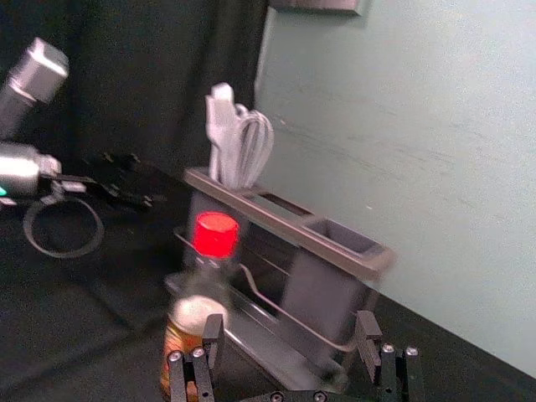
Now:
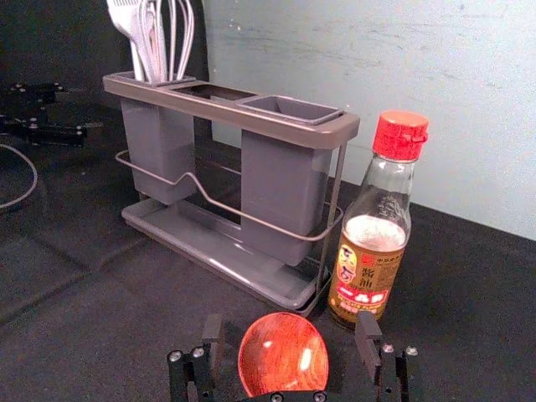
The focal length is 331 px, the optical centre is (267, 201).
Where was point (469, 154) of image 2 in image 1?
[476, 275]
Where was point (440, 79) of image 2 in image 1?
[455, 202]
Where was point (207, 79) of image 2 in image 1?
hidden
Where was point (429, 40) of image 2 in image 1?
[448, 168]
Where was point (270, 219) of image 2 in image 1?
[306, 320]
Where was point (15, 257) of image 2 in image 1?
[70, 304]
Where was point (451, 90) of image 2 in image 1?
[464, 215]
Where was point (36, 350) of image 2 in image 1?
[82, 401]
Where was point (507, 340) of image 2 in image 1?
out of view
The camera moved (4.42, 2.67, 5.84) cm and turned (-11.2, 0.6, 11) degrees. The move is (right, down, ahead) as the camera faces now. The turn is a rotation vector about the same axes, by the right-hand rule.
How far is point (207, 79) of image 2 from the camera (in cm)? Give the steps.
Match in image 1: hidden, so can't triangulate
Depth by eye ≈ 93.3 cm
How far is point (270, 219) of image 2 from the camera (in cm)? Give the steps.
Match in image 1: (306, 320)
Lens distortion: small
With the camera's turn undone = (306, 320) rotated by (11.2, -0.6, -11) degrees = (316, 242)
Parallax in x = 316 − 270 = 46 px
Pixels from centre = 316 − 267 = 49 px
Depth = (focal length × move right − pixels from centre × move ahead) ÷ parallax = (331 × 4.42 − 49 × 5.84) ÷ 46 = (1463.02 − 286.16) ÷ 46 = 1176.86 ÷ 46 = 25.6 cm
